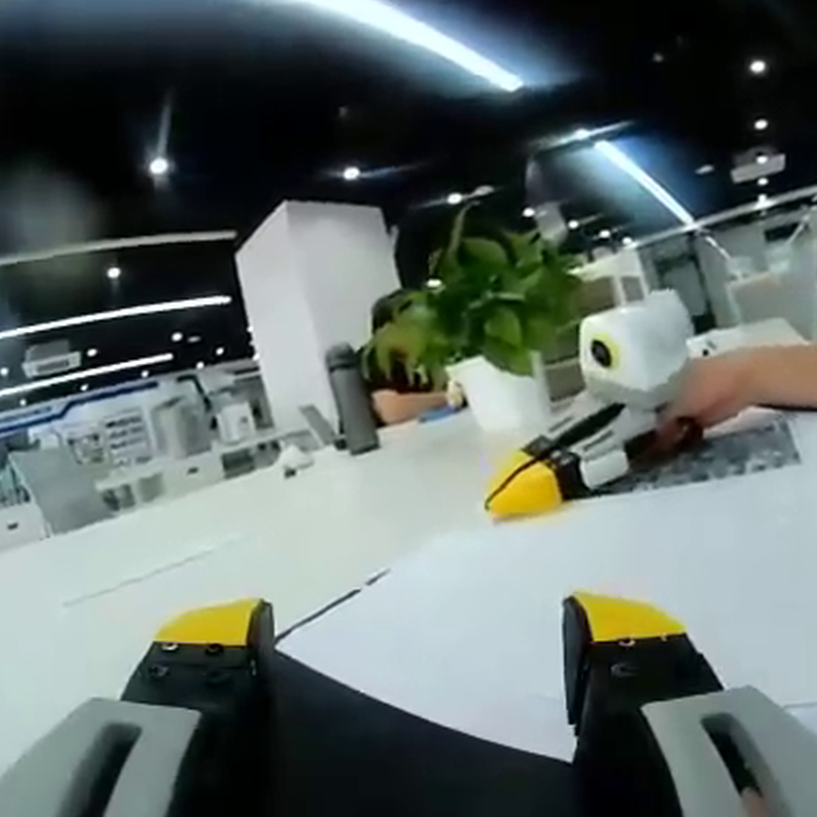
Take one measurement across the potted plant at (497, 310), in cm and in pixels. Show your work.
True size ≈ 28.3 cm
Edges: (456, 382), (540, 238)
Size in pixels = √((540 − 456)² + (382 − 238)²) = 167 px
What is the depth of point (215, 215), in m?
3.723
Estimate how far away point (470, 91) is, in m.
3.078
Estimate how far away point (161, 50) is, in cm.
179.8
